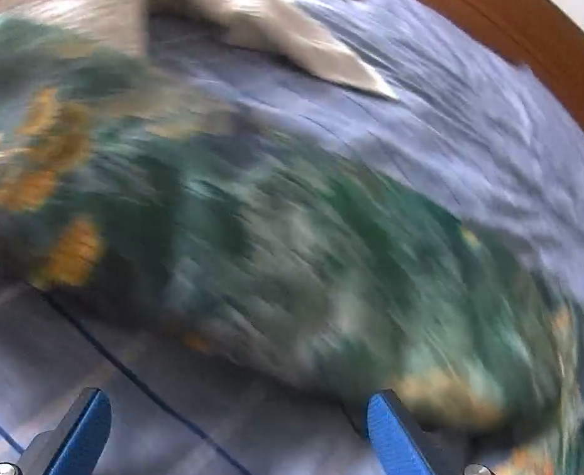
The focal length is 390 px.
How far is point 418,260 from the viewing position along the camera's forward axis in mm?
213

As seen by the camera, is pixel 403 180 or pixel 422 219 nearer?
pixel 422 219

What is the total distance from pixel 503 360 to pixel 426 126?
0.353 metres

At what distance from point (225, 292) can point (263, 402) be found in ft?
0.157

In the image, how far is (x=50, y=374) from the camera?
0.110 meters

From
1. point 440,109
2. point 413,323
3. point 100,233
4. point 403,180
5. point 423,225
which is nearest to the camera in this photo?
point 100,233

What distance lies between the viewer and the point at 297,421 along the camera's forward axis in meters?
0.146

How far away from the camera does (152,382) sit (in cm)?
12.9

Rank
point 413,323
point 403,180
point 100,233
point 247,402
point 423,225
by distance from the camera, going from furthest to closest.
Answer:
point 403,180, point 423,225, point 413,323, point 247,402, point 100,233

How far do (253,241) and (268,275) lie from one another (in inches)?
0.60

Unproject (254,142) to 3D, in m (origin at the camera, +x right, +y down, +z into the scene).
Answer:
(-0.019, -0.050, 0.200)

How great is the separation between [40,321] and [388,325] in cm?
14.3

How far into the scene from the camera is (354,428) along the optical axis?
0.155 meters

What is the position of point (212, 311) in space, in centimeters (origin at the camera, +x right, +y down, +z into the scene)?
(-2.8, 2.6, 13.3)

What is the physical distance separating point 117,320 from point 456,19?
69.08 inches

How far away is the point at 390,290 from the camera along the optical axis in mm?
181

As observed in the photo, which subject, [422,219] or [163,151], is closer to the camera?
[163,151]

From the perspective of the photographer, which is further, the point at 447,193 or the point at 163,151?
the point at 447,193

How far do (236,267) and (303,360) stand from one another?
4.3cm

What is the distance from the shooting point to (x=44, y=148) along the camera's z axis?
0.383ft

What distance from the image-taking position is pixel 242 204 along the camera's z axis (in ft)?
0.530

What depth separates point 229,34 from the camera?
0.356 meters

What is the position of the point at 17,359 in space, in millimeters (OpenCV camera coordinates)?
(-94, 40, 106)
